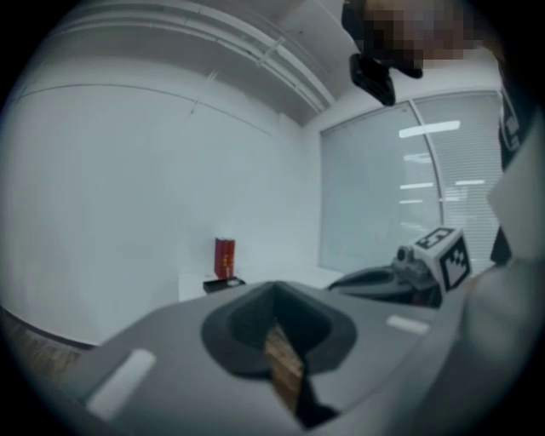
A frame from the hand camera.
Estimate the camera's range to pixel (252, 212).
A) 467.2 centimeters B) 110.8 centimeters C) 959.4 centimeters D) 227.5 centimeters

B

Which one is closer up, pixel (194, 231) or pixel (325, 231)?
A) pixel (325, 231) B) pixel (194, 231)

B

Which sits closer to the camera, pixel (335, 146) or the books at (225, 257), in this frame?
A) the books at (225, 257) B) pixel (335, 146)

A

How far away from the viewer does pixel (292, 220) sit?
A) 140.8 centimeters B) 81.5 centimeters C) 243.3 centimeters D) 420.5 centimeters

A

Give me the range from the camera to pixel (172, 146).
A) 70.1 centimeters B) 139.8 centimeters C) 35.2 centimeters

A

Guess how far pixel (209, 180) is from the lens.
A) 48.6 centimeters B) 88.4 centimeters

B

